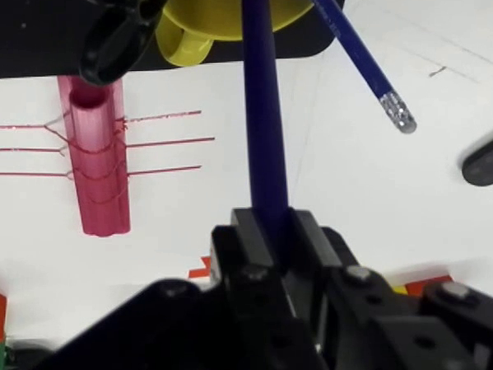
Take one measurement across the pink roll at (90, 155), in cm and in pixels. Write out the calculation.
Physical span ~ 4.4 cm
Edge pixels: (69, 158), (126, 151)
Apparent span = sqrt((126 - 69)**2 + (158 - 151)**2) = 57 px
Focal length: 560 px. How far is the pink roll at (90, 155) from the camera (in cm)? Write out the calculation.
Depth = focal length * physical span / apparent span = 560 * 4.4 / 57 = 43.2 cm
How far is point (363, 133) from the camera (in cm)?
44.9
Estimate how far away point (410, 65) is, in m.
0.397
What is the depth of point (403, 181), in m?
0.500
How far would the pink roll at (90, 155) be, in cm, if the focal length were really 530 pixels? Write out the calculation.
Depth = focal length * physical span / apparent span = 530 * 4.4 / 57 = 40.9 cm
